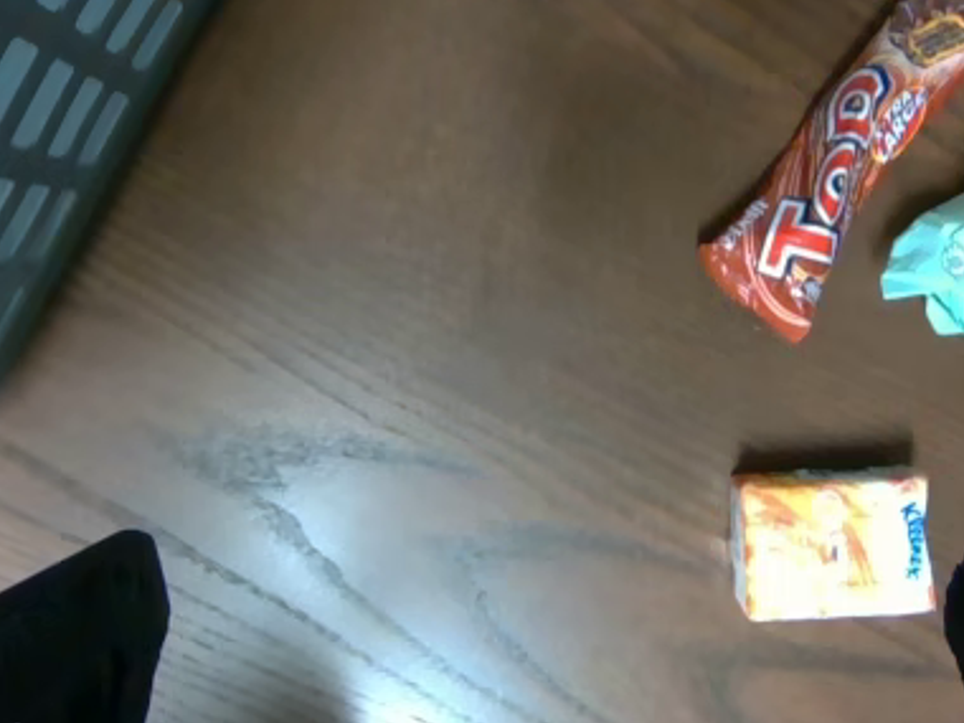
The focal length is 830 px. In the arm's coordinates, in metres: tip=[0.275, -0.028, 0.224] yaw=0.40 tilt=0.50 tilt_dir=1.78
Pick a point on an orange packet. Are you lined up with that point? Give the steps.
Orange packet: pixel (962, 8)
Spot straight below the gripper: (492, 393)
Gap right in the picture ≈ 0.182 m
Gap up in the picture ≈ 0.153 m
Picture right, in the arm's axes = (cos(yaw), sin(yaw)) = (cos(0.40), sin(0.40)) = (0.921, 0.389)
Picture up, in the arm's axes = (-sin(yaw), cos(yaw)) = (-0.389, 0.921)
Move = gap right × picture right + gap up × picture up = 0.182 × (0.921, 0.389) + 0.153 × (-0.389, 0.921) = (0.108, 0.212) m
Target = tip + move = (0.275, -0.028) + (0.108, 0.212) = (0.383, 0.184) m
Distance to move = √(0.108² + 0.212²) = 0.238 m
Lined up (within 0.02 m)? 0.238 ≥ 0.02, so no
